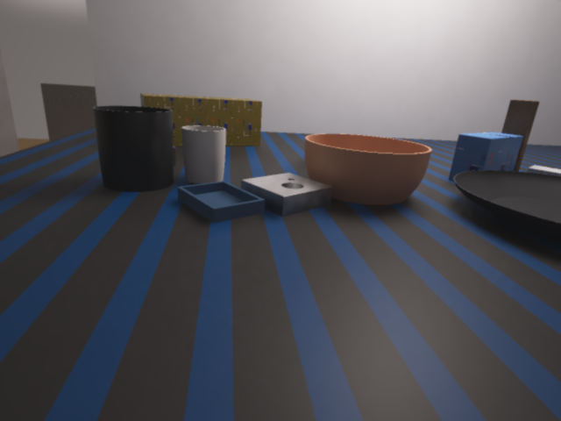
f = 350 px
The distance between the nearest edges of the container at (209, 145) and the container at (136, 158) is 1.3 cm.
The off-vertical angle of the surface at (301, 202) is 0°.
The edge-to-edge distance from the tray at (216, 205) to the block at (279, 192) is 0.6 cm.
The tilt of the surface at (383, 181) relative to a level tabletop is 77°.
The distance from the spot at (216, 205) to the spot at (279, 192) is 6.9 cm.
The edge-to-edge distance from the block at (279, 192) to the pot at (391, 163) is 1.0 cm.
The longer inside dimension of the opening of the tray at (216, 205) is 7.7 cm.
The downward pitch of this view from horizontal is 20°.
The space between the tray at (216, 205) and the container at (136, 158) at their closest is 4.5 cm.
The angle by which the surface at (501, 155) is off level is 90°.
